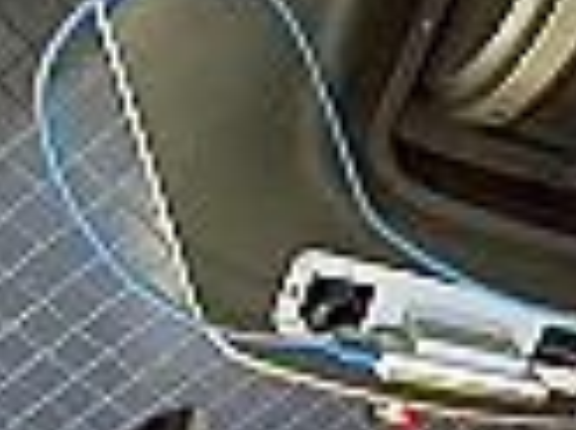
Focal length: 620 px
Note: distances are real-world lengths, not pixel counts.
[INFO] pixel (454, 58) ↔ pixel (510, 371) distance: 7.5 in
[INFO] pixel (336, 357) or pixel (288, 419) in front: pixel (336, 357)
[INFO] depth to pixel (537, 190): 15.1 in
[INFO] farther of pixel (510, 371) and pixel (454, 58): pixel (510, 371)
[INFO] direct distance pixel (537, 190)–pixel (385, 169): 5.1 in
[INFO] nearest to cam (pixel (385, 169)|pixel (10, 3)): pixel (385, 169)
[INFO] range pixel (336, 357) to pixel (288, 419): 20.4 in
